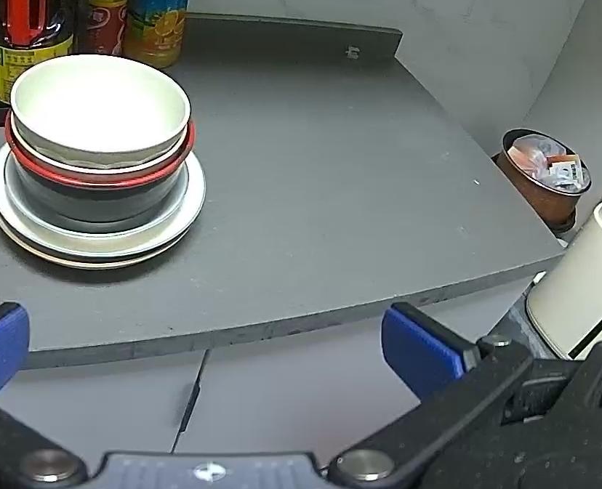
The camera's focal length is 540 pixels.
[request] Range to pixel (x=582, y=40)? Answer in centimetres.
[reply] around 111.2 cm
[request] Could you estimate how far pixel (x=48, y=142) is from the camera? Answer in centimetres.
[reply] around 34.1 cm
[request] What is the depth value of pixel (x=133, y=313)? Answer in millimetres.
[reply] around 420 mm
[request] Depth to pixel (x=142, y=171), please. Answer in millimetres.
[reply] around 377 mm
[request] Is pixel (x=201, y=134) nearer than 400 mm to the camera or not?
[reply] no
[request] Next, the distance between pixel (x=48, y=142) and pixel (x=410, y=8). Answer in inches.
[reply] around 29.7 in
